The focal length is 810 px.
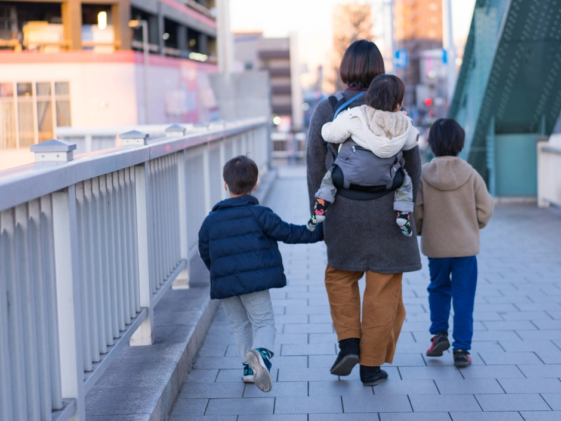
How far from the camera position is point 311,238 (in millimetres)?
4028

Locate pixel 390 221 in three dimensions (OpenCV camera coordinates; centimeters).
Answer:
(54, 6, 394)

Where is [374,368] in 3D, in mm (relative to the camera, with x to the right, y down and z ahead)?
(486, 815, 4167)

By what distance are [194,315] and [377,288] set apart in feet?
4.56

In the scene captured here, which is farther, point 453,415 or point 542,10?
point 542,10

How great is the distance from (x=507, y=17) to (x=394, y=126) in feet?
21.3

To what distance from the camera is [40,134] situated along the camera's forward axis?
36075 mm

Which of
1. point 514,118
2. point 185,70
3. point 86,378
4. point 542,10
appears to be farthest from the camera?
point 185,70

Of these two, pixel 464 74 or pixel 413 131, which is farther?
pixel 464 74

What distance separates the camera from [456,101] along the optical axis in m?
12.8

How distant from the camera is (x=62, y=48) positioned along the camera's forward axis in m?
36.6

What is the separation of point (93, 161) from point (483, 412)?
2.12 m

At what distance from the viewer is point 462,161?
448 centimetres

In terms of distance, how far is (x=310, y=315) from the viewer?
19.0 feet

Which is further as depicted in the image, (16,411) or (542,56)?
(542,56)

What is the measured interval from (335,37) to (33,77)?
4170 cm

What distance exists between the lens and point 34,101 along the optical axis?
3548 cm

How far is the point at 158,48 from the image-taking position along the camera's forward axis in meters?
43.3

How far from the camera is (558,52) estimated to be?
10.3m

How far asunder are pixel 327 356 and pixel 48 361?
7.99 feet

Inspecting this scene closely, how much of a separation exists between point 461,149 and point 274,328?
148 cm

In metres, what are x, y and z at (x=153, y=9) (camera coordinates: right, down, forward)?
(-6.67, -10.60, 42.95)

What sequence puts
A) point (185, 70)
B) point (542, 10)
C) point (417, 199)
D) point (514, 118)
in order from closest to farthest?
point (417, 199), point (542, 10), point (514, 118), point (185, 70)
